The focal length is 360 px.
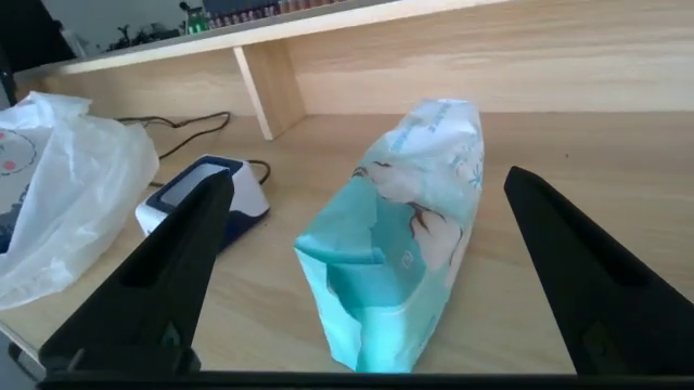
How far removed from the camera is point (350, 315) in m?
0.18

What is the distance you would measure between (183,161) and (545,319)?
0.59 metres

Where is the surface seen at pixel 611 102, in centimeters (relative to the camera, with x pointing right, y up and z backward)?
(31.7, 11.5, -42.3)

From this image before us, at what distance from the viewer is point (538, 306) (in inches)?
9.82

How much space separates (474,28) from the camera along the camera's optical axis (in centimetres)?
44.1

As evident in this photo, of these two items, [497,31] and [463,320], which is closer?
[463,320]

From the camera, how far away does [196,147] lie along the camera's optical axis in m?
0.67

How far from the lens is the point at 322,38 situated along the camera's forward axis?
0.55m

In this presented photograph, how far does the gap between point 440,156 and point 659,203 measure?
213 millimetres

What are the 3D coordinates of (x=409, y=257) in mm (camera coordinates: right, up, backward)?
(33, -31, -186)

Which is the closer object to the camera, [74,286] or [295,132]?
[74,286]

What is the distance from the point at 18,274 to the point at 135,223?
130mm

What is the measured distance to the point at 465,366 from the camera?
0.734 feet

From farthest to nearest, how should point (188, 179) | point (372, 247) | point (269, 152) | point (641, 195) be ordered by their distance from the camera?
point (269, 152), point (188, 179), point (641, 195), point (372, 247)

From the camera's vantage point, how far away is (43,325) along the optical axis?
0.34 m

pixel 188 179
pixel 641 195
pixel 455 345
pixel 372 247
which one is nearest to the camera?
pixel 372 247

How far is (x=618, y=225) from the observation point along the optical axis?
0.29 meters

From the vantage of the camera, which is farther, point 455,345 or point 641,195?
point 641,195

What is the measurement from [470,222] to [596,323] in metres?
0.17

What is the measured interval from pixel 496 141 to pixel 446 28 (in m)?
0.16

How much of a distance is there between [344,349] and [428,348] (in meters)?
0.06

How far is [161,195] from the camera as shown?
382 mm

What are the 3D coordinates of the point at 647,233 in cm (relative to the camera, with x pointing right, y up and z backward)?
(24.1, -2.8, -28.2)
